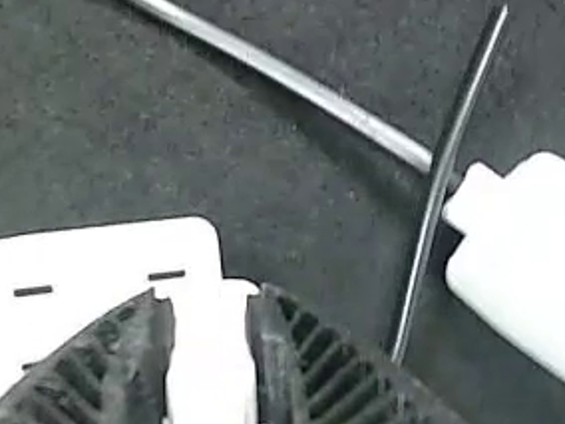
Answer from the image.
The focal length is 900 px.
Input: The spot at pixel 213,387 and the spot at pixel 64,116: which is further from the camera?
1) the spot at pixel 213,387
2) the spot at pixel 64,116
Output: 2)
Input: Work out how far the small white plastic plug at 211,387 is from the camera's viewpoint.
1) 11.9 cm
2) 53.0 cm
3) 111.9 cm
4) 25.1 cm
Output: 1)
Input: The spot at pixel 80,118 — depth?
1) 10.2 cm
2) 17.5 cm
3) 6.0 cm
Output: 2)
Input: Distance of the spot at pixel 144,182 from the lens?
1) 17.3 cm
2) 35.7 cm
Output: 1)
